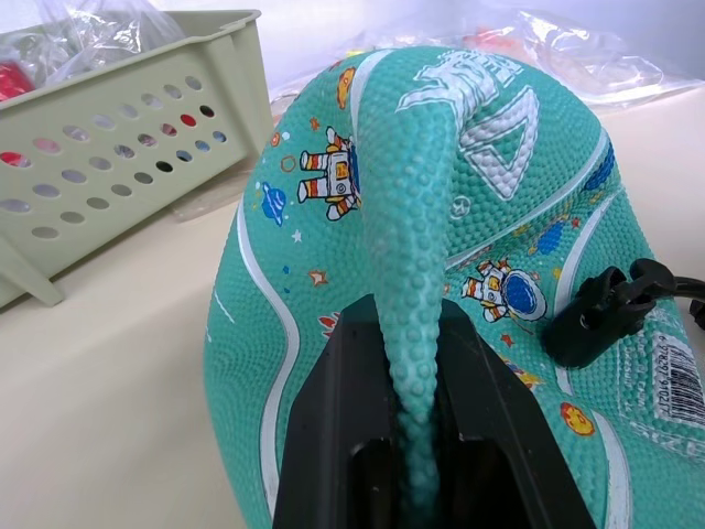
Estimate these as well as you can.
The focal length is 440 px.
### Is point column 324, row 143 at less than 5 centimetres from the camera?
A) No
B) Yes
A)

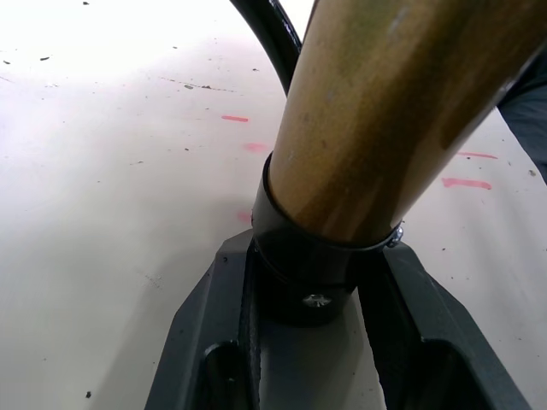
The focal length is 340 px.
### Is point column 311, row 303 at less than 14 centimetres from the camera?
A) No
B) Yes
B)

